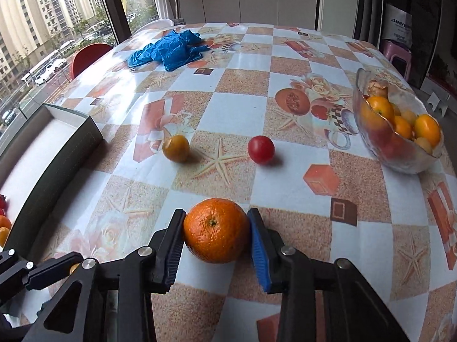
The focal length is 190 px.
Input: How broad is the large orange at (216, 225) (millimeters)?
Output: roughly 36 millimeters
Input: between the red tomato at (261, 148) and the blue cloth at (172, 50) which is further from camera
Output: Probably the blue cloth.
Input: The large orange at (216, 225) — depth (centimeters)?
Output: It's roughly 9.6 centimeters from the lens.
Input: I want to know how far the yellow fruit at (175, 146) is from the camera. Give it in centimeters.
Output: Depth: 15.4 centimeters.
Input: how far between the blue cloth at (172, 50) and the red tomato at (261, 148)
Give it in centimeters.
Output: Estimated: 24.9 centimeters.
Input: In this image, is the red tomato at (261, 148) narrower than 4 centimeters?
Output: yep
